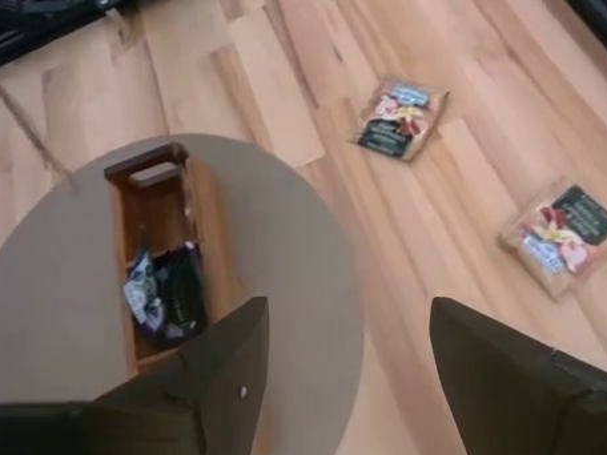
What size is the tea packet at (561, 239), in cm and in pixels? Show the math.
Real size ≈ 7.4 cm
Edge pixels: (529, 271), (599, 203)
Size in pixels = √((599 − 529)² + (271 − 203)²) = 98 px
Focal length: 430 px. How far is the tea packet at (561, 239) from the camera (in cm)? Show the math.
Distance from the camera = focal length × real size / size in pixels = 430 × 7.4 / 98 = 32.5 cm
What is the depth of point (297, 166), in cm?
38.9
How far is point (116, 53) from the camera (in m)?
0.492
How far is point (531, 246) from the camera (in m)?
0.315
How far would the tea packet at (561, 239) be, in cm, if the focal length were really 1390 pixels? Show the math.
Distance from the camera = focal length × real size / size in pixels = 1390 × 7.4 / 98 = 105.0 cm
